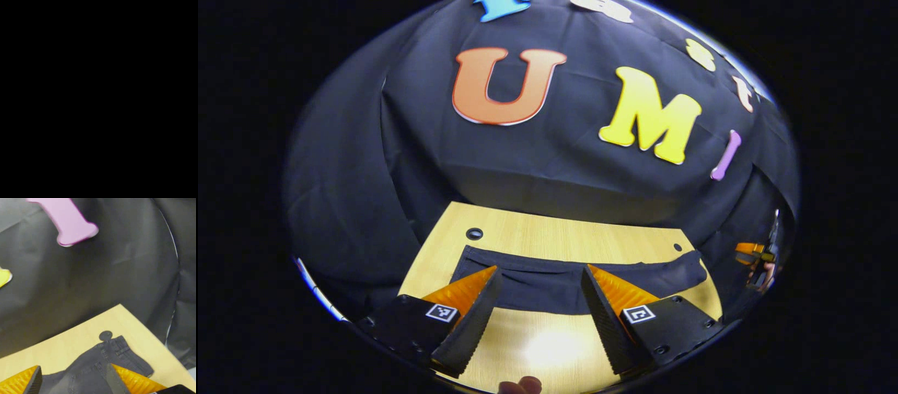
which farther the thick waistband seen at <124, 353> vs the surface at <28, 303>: surface at <28, 303>
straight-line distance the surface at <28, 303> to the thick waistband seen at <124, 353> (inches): 15.3
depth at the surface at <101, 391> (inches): 10.1
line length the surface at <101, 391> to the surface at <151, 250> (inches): 24.6
